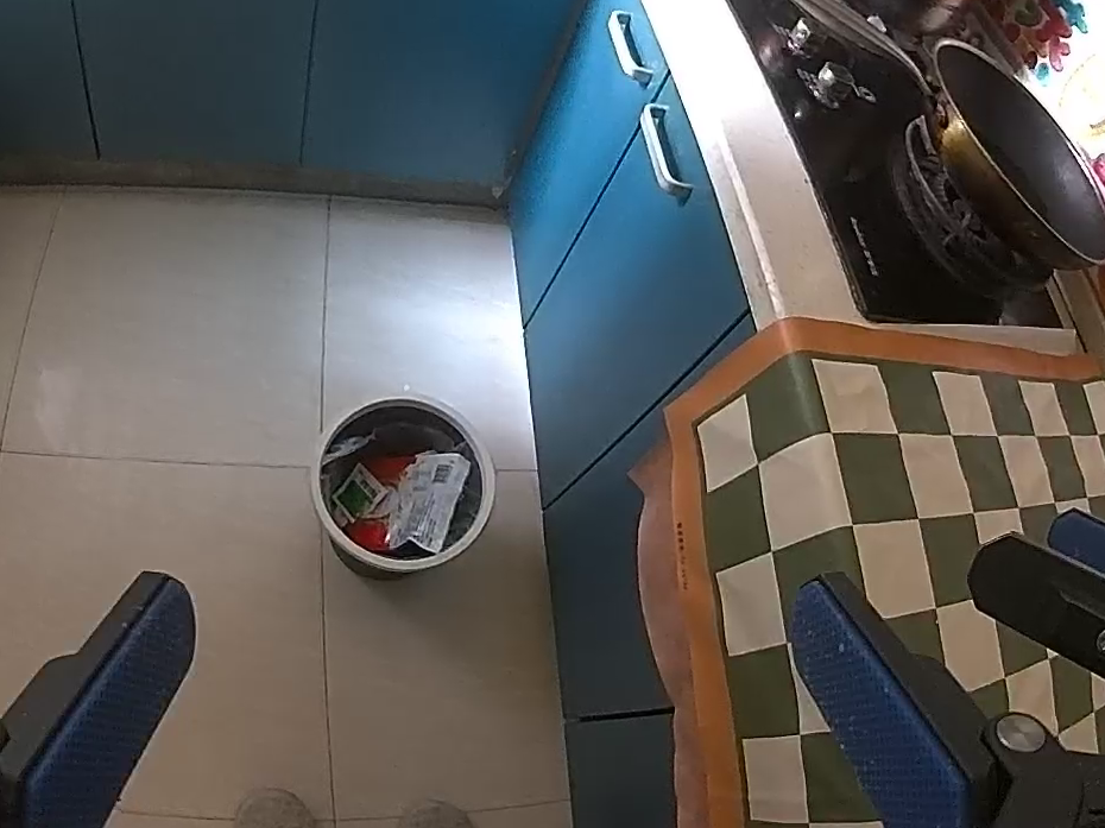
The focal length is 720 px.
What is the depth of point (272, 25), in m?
1.02
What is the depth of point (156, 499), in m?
1.06
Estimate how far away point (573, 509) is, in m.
1.01
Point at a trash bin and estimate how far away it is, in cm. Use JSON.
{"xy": [406, 422], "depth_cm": 101.9}
